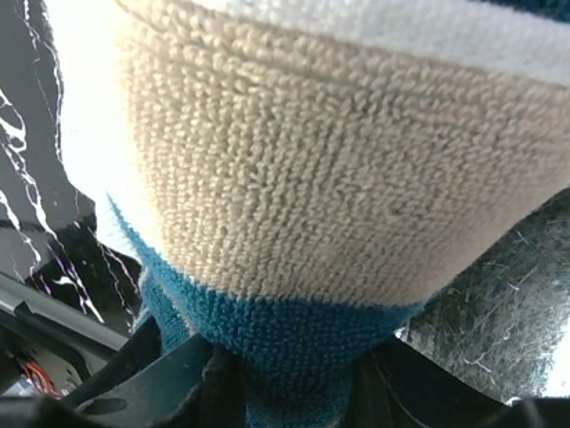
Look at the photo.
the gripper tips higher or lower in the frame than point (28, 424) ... higher
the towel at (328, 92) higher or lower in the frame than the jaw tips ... higher
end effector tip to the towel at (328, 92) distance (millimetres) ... 94
